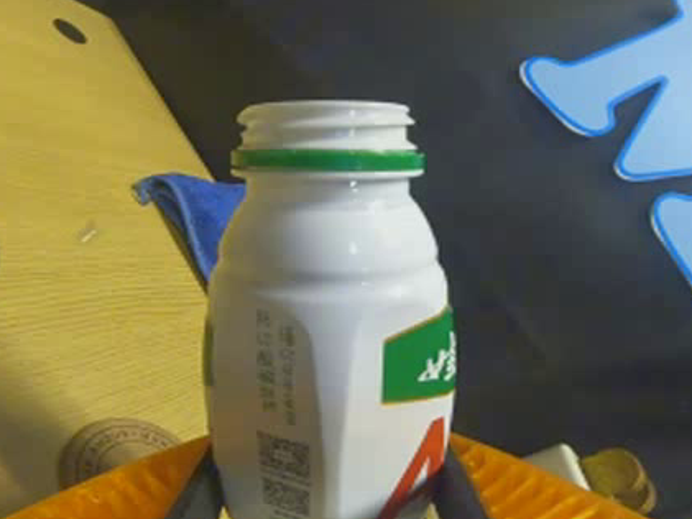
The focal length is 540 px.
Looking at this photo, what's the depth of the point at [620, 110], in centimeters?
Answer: ~48.4 centimeters.
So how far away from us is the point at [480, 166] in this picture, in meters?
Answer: ~0.531 meters.
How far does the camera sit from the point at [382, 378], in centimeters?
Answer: ~10.1 centimeters.
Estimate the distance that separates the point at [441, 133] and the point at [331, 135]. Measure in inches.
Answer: ~18.8 inches.
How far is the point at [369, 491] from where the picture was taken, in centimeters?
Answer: ~10.8 centimeters.
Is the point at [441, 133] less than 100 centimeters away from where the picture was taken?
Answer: Yes.
